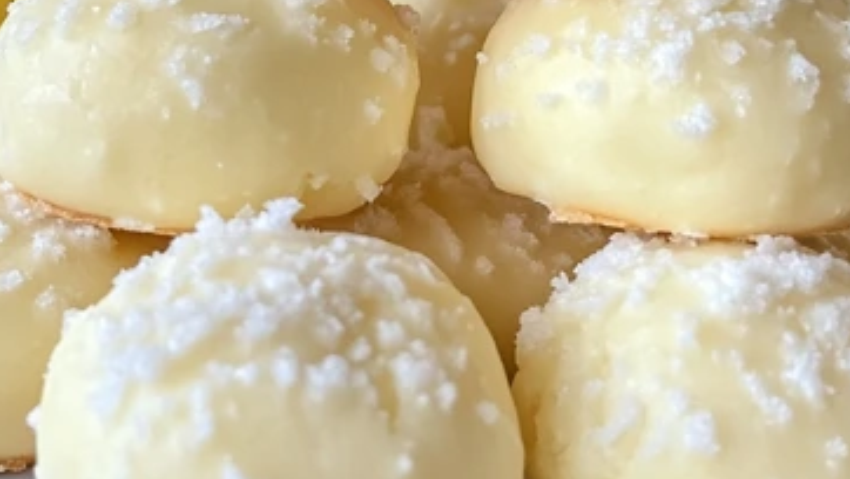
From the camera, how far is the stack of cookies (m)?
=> 0.275 meters
